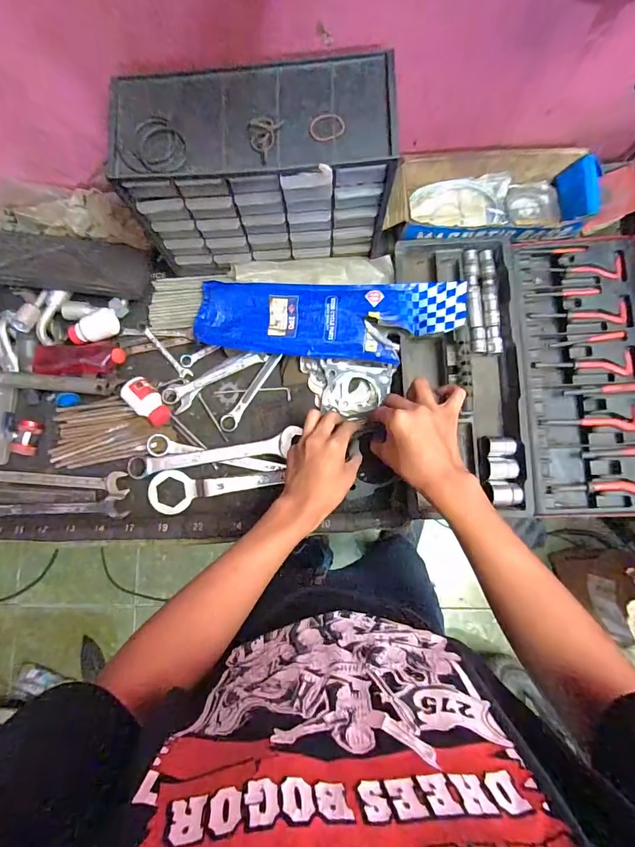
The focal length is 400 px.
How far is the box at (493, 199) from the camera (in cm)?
56.8
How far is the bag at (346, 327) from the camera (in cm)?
56.5
